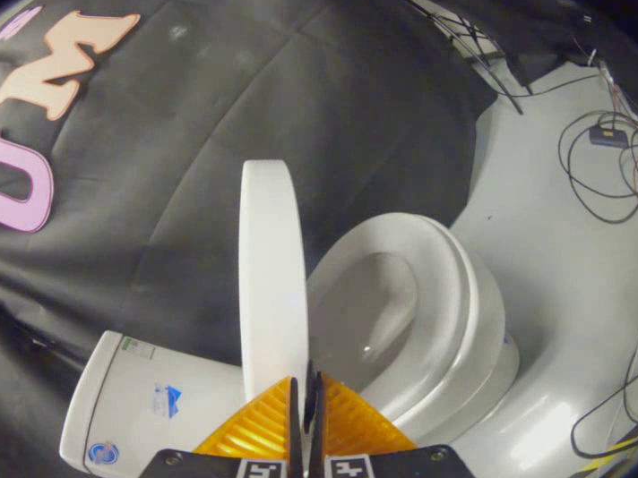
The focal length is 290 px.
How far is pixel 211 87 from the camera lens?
1.824 ft

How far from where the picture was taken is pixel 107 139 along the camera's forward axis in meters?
0.535

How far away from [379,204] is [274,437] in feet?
2.391

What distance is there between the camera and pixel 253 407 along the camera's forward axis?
0.098 m

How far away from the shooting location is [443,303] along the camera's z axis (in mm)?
261

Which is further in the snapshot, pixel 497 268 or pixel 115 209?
pixel 497 268

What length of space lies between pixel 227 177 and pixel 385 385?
58.6cm

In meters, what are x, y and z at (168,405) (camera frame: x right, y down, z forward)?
(-0.239, 0.299, 0.349)

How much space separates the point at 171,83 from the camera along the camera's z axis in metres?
0.527

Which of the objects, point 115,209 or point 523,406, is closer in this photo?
point 523,406

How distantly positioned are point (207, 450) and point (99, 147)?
0.762m

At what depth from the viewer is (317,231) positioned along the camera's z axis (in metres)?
0.751

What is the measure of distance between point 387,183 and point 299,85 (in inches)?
14.06

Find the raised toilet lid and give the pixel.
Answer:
(271, 275)

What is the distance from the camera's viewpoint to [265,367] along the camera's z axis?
126 mm

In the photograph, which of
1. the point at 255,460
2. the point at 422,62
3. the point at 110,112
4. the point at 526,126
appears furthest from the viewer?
the point at 526,126

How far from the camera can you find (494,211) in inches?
30.42

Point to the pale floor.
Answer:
(575, 293)

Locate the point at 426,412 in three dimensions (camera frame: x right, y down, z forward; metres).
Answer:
(0.116, 0.202, 0.241)
